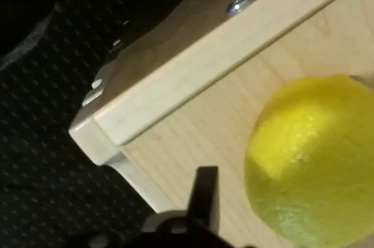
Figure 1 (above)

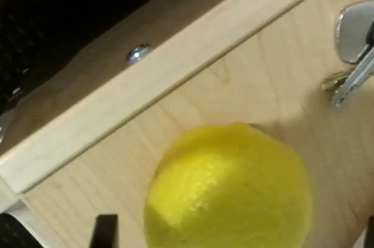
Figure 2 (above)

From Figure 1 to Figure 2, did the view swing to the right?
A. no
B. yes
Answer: B
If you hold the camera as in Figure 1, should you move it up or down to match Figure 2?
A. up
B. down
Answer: A
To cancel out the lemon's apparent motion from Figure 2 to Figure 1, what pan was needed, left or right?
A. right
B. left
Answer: A
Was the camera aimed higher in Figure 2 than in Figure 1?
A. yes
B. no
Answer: A
